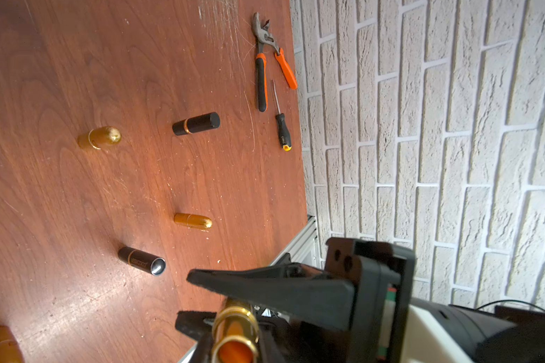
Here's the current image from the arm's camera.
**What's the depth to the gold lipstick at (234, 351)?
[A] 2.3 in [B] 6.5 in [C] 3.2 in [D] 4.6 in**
[C] 3.2 in

